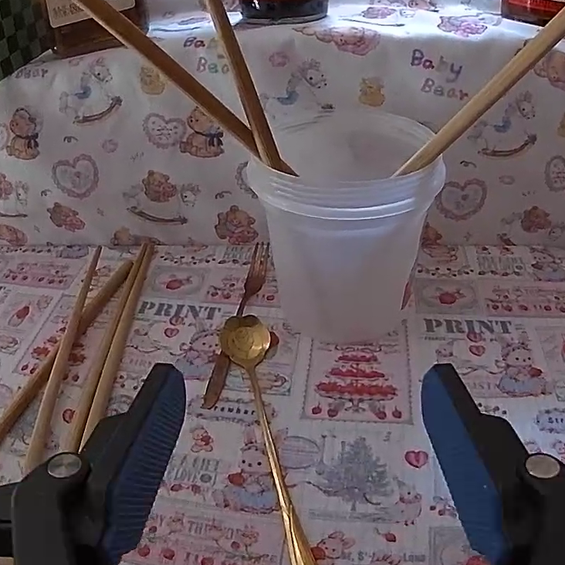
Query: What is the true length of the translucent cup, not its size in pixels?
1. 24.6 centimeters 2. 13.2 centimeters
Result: 2
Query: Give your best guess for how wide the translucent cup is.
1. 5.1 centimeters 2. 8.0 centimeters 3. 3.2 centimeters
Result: 2
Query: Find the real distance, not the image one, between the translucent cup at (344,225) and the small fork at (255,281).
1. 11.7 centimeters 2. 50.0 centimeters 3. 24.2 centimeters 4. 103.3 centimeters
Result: 1
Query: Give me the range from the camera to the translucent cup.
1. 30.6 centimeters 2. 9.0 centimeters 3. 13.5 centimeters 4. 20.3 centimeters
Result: 4
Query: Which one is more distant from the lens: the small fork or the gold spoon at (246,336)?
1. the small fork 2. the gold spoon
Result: 1
